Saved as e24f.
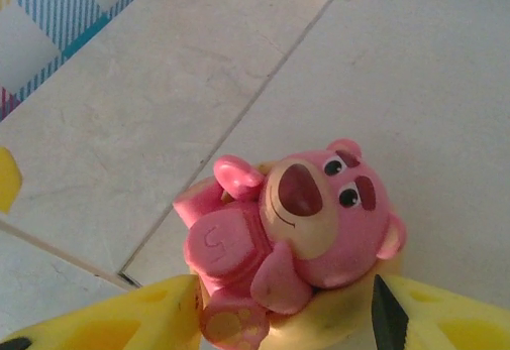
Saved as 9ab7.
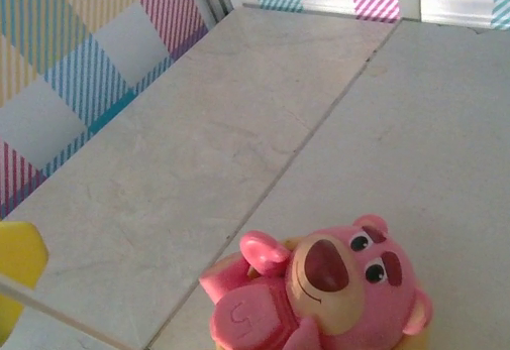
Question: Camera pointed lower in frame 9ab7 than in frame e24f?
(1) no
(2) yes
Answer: 1

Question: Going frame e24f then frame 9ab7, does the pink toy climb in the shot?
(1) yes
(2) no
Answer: 2

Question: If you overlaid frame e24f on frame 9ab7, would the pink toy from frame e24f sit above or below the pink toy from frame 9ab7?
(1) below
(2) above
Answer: 2

